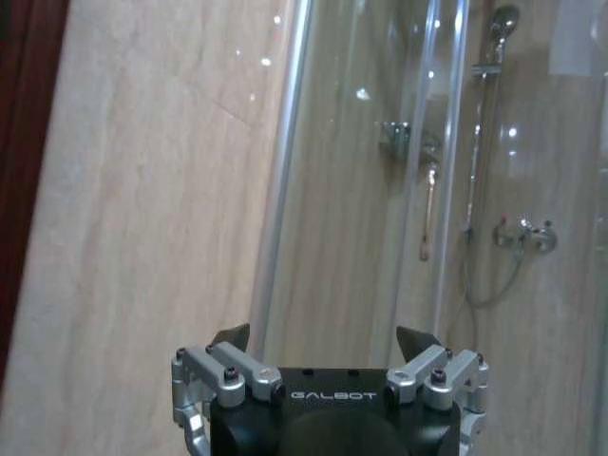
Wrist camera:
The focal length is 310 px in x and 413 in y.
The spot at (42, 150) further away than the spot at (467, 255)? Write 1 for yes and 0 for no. 0
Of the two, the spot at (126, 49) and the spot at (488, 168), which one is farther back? the spot at (488, 168)
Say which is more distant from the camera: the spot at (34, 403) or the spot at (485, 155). the spot at (485, 155)
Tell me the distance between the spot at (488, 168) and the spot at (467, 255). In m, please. ~0.29 meters
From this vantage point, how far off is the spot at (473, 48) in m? ~1.35 meters
